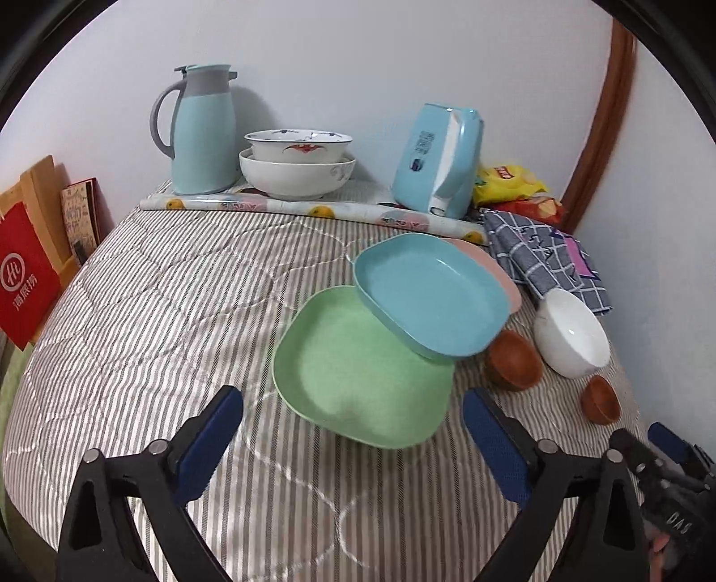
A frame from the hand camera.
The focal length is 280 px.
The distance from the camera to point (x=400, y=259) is 28.3 cm.
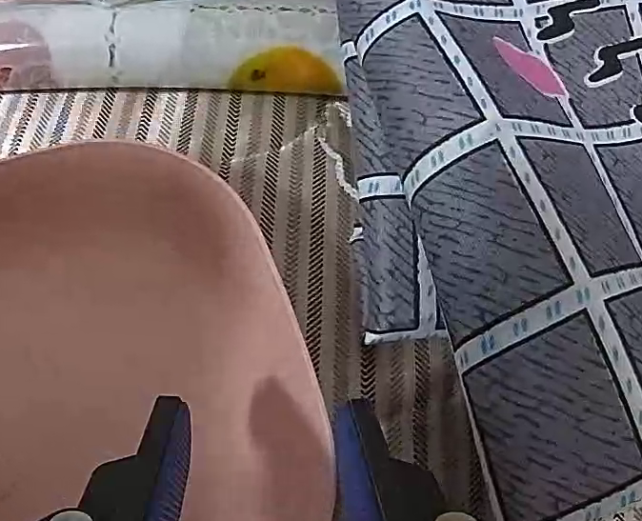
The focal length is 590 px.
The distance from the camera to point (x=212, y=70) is 19.0 cm.
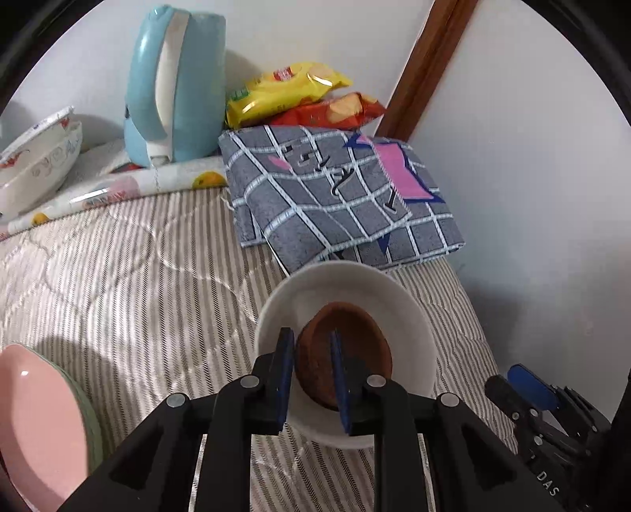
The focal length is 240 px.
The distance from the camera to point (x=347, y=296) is 17.5 cm.
